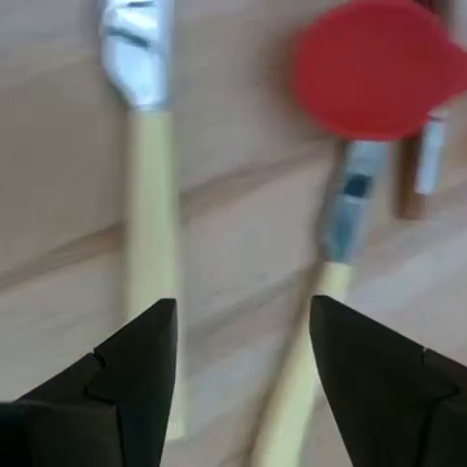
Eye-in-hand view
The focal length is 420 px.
Q: Starting from the centre of the picture, which direction leads away from the cream handle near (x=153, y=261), right or left?
A: right
Q: Which way, right or left, should you tell someone standing in front of the camera and facing it to turn so the cream handle is straight ahead?
A: right
